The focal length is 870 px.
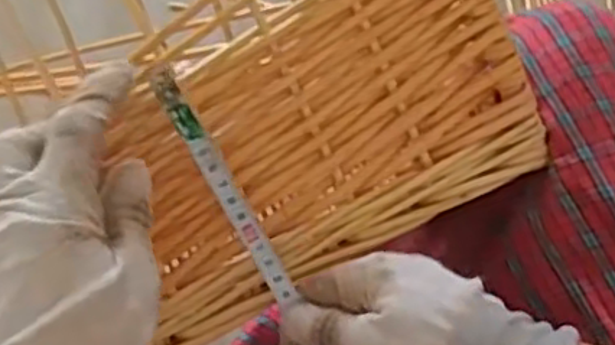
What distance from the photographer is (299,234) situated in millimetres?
499

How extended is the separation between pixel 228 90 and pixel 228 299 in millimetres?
120

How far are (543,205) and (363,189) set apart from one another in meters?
0.11

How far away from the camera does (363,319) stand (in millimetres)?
434

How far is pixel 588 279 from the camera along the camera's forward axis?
0.49 m

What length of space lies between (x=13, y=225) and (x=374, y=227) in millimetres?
209

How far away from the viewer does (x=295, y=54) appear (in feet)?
1.59

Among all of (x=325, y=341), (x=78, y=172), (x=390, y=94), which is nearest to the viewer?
(x=78, y=172)

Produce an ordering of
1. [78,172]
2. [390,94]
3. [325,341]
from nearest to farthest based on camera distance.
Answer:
[78,172] → [325,341] → [390,94]

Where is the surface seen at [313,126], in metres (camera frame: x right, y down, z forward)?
(0.004, -0.026, 0.491)

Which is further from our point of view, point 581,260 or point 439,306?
point 581,260

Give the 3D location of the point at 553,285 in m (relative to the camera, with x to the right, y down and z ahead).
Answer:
(0.144, 0.066, 0.500)

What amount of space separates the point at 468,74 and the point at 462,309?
0.16 meters

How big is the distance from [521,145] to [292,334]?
0.586 ft

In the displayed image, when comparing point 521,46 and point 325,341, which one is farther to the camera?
point 521,46

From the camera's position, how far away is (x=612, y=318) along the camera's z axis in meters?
0.48

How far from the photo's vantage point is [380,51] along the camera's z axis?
49.6 centimetres

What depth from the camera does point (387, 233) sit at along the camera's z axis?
0.51 meters

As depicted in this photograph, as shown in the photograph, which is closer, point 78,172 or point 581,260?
point 78,172

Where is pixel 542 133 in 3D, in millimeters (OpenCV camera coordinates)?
(142, -24, 516)

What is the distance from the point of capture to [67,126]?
0.39 meters

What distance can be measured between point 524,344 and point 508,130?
0.16m

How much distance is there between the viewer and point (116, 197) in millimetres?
424
